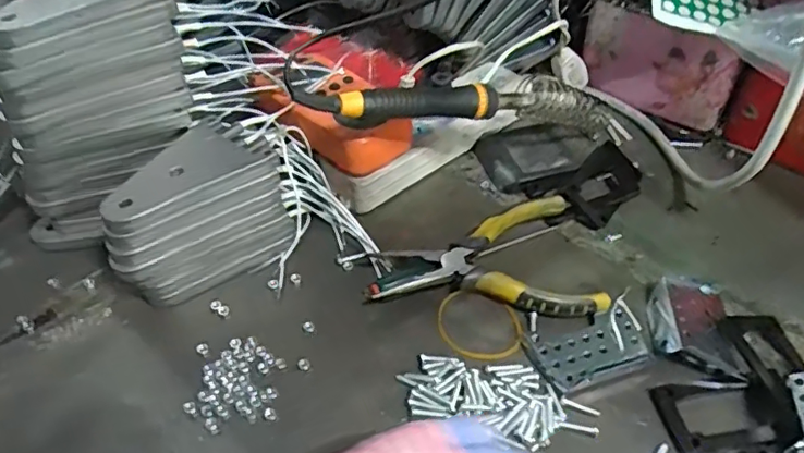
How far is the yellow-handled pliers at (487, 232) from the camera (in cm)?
41.4
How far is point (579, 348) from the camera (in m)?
0.373
